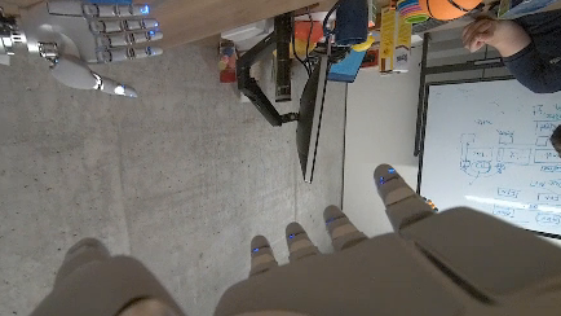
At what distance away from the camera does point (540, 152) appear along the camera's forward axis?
166.5 cm

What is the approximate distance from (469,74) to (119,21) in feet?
6.57

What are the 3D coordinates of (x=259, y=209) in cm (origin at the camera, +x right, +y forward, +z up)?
(-13.3, 167.5, -28.1)

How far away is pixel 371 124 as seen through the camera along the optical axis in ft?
8.09

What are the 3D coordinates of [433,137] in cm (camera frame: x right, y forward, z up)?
(94.6, 194.6, 10.6)

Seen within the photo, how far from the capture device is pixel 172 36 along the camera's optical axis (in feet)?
2.87

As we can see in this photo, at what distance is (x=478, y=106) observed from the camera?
1796 millimetres

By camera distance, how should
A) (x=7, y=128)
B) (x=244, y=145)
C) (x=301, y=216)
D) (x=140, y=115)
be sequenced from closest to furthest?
1. (x=7, y=128)
2. (x=140, y=115)
3. (x=244, y=145)
4. (x=301, y=216)

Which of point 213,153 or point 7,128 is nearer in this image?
point 7,128

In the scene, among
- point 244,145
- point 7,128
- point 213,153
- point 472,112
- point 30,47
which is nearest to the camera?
point 30,47

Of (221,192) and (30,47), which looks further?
(221,192)

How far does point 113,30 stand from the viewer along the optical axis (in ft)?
1.51

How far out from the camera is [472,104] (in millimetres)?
1815

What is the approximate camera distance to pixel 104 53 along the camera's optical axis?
448 mm

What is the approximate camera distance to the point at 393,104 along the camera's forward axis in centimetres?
235.2

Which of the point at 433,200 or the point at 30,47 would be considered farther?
the point at 433,200

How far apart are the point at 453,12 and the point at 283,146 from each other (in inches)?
52.66

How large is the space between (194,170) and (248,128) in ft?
1.40

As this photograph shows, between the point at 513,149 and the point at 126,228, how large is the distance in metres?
1.99

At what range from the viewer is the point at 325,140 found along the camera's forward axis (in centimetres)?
236.3

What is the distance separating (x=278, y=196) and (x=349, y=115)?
1.09 metres

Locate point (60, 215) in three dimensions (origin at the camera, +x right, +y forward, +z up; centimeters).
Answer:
(-69.8, 82.0, -16.6)

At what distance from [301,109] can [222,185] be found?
0.56 meters
